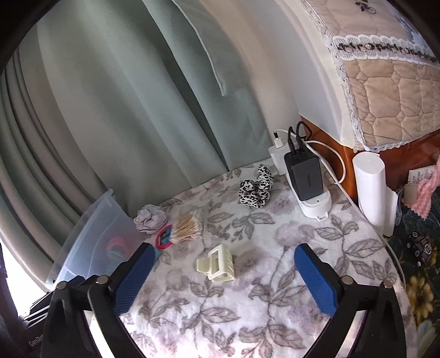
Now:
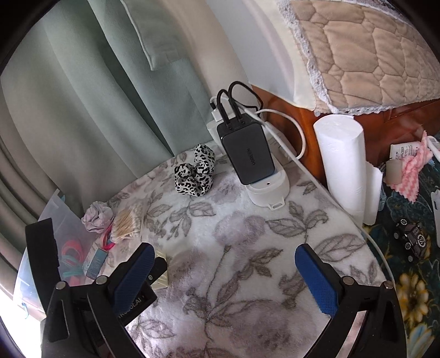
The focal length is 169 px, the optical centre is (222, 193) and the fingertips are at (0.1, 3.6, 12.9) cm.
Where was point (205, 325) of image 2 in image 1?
[268, 306]
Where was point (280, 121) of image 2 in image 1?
[325, 151]
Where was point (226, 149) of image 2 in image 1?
[293, 174]
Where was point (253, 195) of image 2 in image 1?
[306, 209]
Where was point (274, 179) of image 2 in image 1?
[322, 197]
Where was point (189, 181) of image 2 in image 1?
[253, 194]
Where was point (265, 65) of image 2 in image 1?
[319, 108]
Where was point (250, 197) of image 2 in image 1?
[302, 210]
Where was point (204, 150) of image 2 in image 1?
[267, 171]
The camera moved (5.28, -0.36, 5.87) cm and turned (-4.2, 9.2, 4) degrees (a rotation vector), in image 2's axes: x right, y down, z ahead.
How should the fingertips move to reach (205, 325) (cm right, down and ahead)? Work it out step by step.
Match in image 1: (268, 306)
Lens distortion: too large to triangulate
Depth ≈ 12.4 cm
Right of the camera ≈ -1.6 cm
Down from the camera ≈ 12.6 cm
From the fingertips = (right, down, depth) - fingertips = (-1.6, 12.6, 12.4) - (0.1, 3.6, 12.9) = (-1.7, 9.0, -0.5) cm
If I closed now, would that point be between the fingertips? no
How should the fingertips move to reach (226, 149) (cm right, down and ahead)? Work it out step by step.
Match in image 1: (293, 174)
Lens distortion: too large to triangulate
Depth ≈ 15.4 cm
Right of the camera = (x - centre x) * depth / focal length = (226 - 222) * 15.4 / 169 = 0.4 cm
Down from the camera = (y - centre y) * depth / focal length = (149 - 193) * 15.4 / 169 = -4.0 cm
From the fingertips = (right, down, depth) - fingertips = (0.4, -4.0, 15.4) - (0.1, 3.6, 12.9) = (0.3, -7.6, 2.5) cm
If I closed now, would that point be between the fingertips? no
